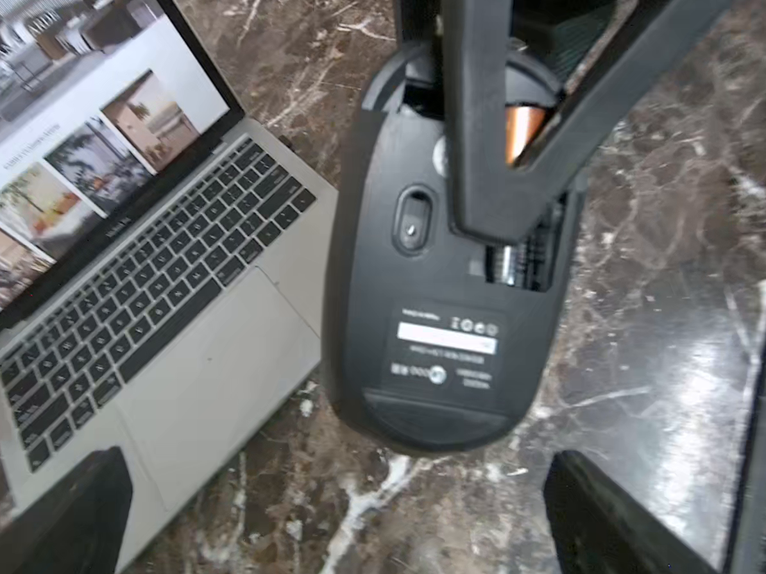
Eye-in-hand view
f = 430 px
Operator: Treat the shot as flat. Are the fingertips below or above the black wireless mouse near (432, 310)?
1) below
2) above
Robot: 1) below
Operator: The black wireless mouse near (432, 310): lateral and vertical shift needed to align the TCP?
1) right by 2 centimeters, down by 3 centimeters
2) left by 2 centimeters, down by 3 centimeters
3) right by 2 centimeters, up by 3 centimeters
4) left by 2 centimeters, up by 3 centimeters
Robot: 3) right by 2 centimeters, up by 3 centimeters
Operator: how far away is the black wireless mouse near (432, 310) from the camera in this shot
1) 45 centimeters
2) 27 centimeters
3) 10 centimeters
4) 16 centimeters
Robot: 3) 10 centimeters
